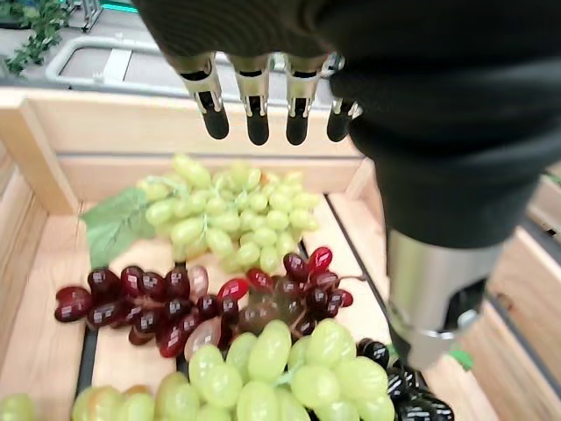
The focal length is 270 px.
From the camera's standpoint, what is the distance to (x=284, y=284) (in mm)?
262

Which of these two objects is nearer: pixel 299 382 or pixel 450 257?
pixel 450 257

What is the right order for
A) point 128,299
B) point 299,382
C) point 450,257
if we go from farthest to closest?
point 128,299, point 299,382, point 450,257

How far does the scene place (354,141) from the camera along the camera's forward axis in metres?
0.07

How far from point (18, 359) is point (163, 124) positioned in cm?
23.3

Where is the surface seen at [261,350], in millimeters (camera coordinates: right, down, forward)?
(-16, 78, 173)

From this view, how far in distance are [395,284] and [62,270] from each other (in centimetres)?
32.5

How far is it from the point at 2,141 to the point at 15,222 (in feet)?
0.23

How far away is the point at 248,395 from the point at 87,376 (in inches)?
6.28

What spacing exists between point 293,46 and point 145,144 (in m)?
0.25

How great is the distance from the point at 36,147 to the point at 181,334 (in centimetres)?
20.9

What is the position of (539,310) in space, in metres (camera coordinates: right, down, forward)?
(0.227, 0.076, 0.246)

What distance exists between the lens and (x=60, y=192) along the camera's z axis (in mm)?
287

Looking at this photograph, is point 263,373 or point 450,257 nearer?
point 450,257

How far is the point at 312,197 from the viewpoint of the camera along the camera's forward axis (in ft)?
1.17

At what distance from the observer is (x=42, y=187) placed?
0.28m

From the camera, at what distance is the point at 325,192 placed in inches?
16.63

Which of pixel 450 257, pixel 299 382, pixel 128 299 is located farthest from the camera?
pixel 128 299

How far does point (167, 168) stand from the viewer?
0.30 metres

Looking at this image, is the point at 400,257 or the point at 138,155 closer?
the point at 400,257

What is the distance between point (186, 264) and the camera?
29.8 centimetres

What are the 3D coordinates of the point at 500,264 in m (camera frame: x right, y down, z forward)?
(0.216, 0.039, 0.279)

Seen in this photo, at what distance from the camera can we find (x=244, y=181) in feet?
1.05
